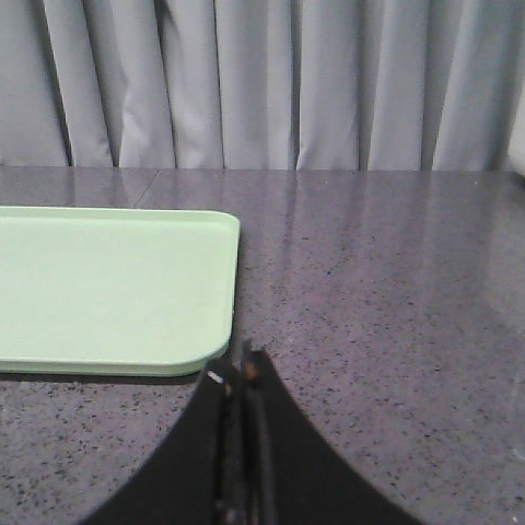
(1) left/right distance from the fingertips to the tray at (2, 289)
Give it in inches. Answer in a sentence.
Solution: With respect to the gripper tips, the lateral displacement of the tray at (2, 289) is 7 inches to the left.
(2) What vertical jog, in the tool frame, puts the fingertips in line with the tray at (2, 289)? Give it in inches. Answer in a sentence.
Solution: The gripper's vertical error to the tray at (2, 289), expressed in its own frame, is 4 inches down.
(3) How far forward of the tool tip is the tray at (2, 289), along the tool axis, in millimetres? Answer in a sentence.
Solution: Ignoring sideways offset, the tray at (2, 289) is ahead of the fingertips along the approach axis by 254 millimetres.
